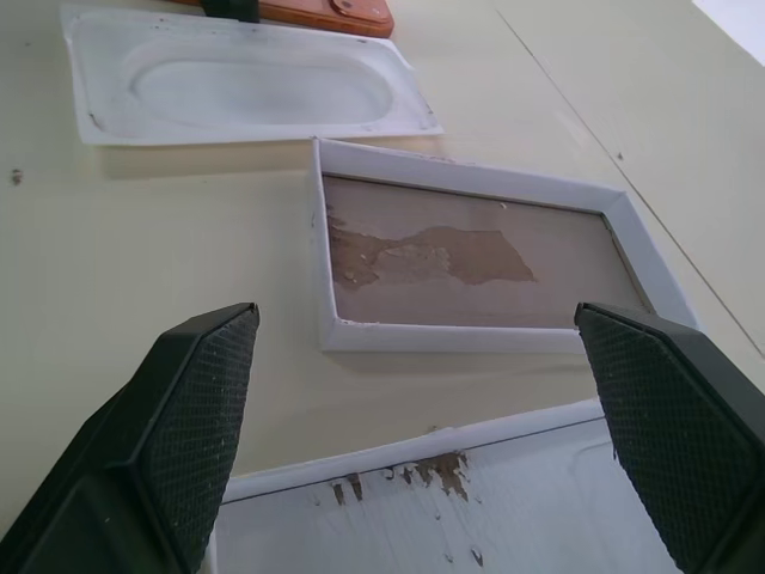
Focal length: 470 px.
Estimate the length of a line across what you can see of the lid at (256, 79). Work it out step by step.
Physical size ≈ 18.3 cm
Edges: (72, 74), (415, 84)
Apparent size = sqrt((415 - 72)^2 + (84 - 74)^2) = 343 px
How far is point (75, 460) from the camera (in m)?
0.06
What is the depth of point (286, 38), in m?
0.28
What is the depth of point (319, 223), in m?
0.19
